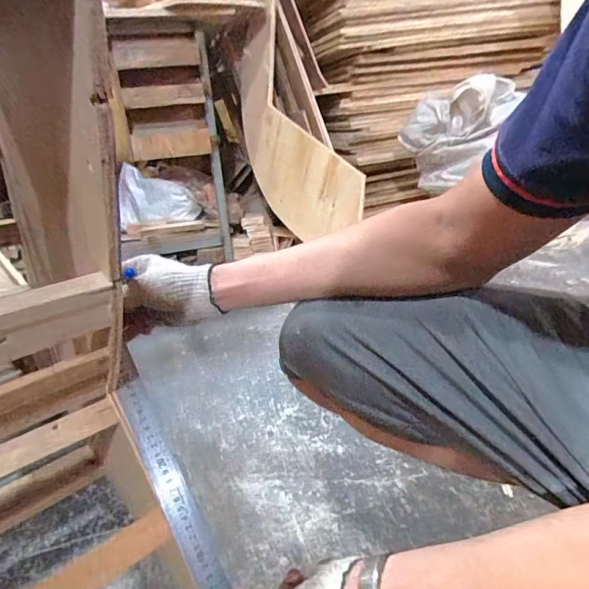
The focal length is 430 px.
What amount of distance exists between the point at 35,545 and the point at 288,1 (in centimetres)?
146.7

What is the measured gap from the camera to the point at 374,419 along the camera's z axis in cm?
38.7

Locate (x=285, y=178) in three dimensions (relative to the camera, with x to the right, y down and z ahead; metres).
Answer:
(-0.031, -0.370, 1.390)

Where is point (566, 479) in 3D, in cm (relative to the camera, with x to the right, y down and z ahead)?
(19.6, 13.3, 31.0)

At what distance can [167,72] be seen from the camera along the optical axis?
120.1 centimetres

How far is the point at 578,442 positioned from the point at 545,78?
24.8 cm

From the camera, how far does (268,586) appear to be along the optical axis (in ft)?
1.598

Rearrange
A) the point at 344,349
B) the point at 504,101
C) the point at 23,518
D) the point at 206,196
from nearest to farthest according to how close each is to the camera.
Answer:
the point at 344,349 → the point at 23,518 → the point at 504,101 → the point at 206,196

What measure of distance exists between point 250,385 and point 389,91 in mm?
1258

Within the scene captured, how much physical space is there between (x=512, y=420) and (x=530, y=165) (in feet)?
0.615

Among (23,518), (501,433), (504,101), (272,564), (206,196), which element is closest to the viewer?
(501,433)

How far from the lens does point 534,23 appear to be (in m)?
1.544

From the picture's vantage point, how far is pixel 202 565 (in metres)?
0.412

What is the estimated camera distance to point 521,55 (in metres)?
1.613

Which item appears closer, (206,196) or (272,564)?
(272,564)

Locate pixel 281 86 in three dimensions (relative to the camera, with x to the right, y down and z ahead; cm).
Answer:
(-4.1, -67.7, 141.7)

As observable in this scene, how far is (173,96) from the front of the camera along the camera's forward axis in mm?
1231

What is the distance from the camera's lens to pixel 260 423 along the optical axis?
2.430 feet

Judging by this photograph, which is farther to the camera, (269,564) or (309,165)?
(309,165)

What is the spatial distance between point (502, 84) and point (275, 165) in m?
0.694

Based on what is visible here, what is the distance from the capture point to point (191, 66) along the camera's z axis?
1218 mm

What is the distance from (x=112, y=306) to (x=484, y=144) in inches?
49.84

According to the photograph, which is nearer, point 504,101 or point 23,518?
point 23,518
